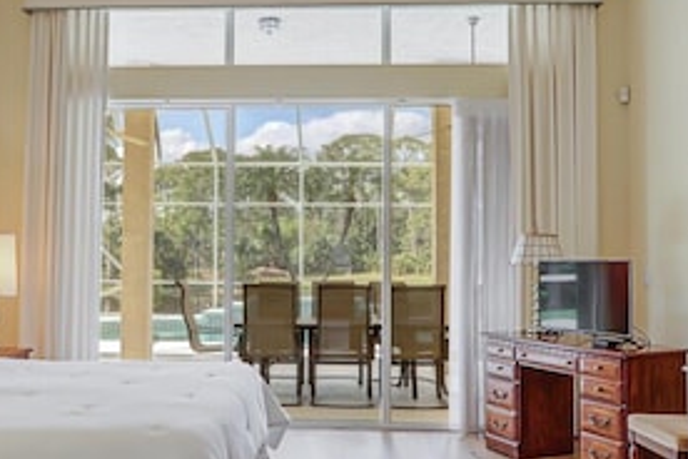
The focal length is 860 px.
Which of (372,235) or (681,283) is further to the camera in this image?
(372,235)

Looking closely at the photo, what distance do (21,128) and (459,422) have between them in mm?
3658

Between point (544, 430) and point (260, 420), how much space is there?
6.97ft

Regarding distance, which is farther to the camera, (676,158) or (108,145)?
(108,145)

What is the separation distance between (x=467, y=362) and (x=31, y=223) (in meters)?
3.14

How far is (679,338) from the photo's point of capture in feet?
16.9

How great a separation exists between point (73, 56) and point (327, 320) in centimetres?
261

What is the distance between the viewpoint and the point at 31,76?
19.0 feet

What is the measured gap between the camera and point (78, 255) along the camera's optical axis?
576 centimetres

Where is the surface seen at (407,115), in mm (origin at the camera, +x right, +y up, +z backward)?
(445, 822, -6283)

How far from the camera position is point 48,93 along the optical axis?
579cm

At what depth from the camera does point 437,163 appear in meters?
6.30

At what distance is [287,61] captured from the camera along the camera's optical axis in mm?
6104

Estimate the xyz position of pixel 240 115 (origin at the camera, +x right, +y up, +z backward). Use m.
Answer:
(-0.76, 0.83, -6.23)

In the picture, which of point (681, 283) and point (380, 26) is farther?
point (380, 26)

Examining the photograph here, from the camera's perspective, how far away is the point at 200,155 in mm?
6252

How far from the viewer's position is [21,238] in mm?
5769

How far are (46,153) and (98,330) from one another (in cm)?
127

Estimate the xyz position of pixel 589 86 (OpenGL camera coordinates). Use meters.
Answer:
(1.60, 0.95, -5.85)

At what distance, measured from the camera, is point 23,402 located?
3203 millimetres

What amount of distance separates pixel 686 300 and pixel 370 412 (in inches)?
93.7
